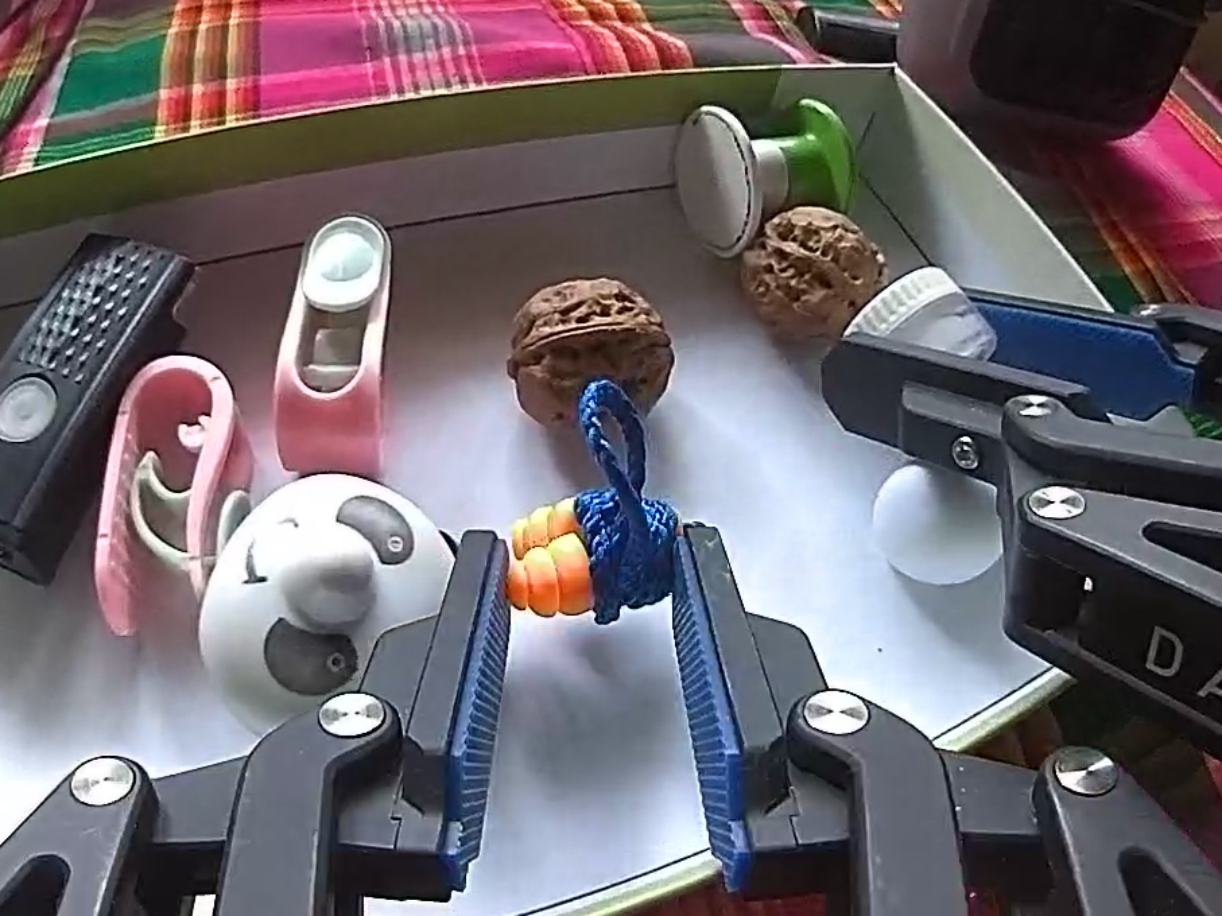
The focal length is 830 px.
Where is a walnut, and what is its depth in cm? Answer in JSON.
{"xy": [589, 346], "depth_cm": 14.2}
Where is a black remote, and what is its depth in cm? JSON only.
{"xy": [63, 387], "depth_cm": 12.0}
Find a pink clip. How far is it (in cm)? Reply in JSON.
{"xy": [171, 481], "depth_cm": 12.6}
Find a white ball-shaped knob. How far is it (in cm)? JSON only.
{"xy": [931, 526], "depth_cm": 13.1}
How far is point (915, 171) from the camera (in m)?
0.200
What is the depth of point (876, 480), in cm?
15.9
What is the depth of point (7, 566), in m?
0.114
